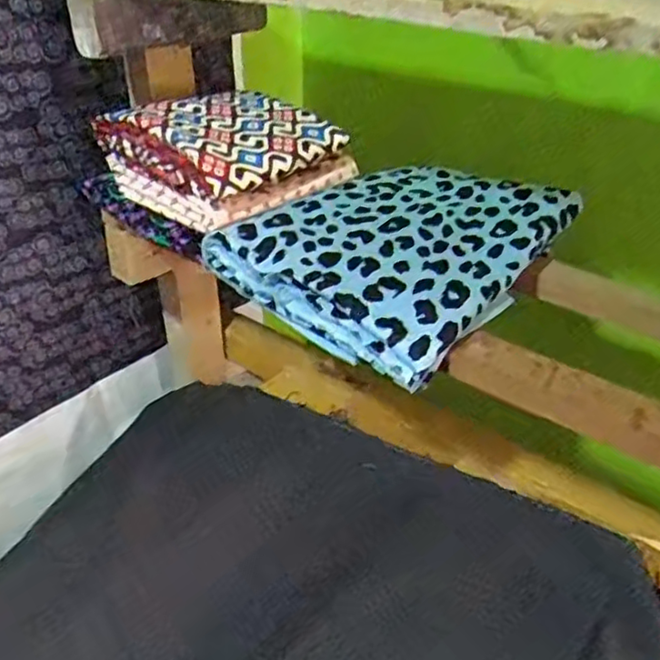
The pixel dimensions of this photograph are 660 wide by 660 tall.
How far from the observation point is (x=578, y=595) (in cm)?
53.9

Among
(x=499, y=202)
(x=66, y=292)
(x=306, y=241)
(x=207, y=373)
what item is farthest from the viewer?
(x=207, y=373)

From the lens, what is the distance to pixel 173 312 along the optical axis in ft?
2.592

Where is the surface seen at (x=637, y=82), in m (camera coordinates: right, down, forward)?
(0.260, -0.209, 0.575)

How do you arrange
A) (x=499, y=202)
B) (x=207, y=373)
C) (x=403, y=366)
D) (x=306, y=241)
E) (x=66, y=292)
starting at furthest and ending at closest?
(x=207, y=373) > (x=66, y=292) > (x=499, y=202) > (x=306, y=241) > (x=403, y=366)

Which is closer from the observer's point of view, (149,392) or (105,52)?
(105,52)

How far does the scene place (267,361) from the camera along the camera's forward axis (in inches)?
32.74

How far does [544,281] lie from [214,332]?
420 millimetres

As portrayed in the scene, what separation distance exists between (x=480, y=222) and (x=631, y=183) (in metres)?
0.261

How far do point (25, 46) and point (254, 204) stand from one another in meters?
0.269

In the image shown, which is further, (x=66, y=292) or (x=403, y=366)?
(x=66, y=292)

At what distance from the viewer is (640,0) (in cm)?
42.8

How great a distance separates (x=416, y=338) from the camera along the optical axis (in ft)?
1.477

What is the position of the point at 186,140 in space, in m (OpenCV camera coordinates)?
(-0.115, -0.152, 0.547)

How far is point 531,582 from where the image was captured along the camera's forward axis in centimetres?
55.1

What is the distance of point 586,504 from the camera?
617mm

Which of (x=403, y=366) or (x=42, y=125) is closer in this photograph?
(x=403, y=366)

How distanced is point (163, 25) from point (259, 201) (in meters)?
0.179

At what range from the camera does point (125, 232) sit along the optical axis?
65.3cm

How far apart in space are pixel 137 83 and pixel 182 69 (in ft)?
0.147

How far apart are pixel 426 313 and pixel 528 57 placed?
432 mm

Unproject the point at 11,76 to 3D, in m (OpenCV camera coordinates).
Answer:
(-0.291, -0.231, 0.622)

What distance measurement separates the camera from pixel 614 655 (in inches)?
20.25
